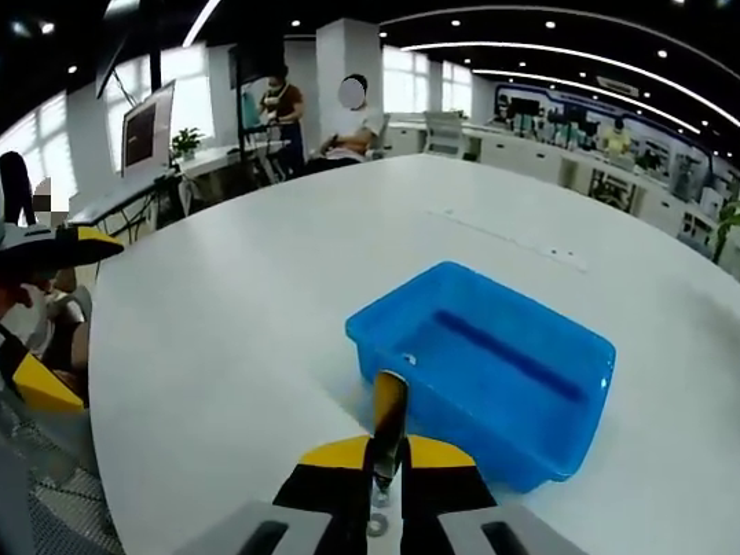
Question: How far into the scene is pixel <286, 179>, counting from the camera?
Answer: 84.1 in

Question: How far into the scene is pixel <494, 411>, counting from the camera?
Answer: 7.0 in

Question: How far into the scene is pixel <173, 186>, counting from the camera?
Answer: 25.8 in

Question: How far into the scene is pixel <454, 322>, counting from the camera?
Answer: 10.0 in

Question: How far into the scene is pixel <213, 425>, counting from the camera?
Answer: 6.9 in

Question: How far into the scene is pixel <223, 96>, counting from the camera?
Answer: 121.6 in

